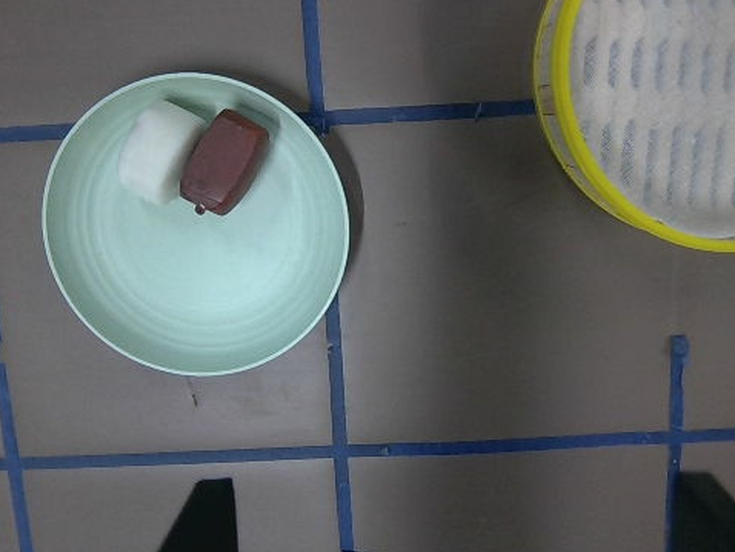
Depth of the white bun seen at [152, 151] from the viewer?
44.7 cm

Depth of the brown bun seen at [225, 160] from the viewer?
44.2 cm

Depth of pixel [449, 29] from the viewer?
45.7 cm

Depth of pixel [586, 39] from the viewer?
41.4 cm

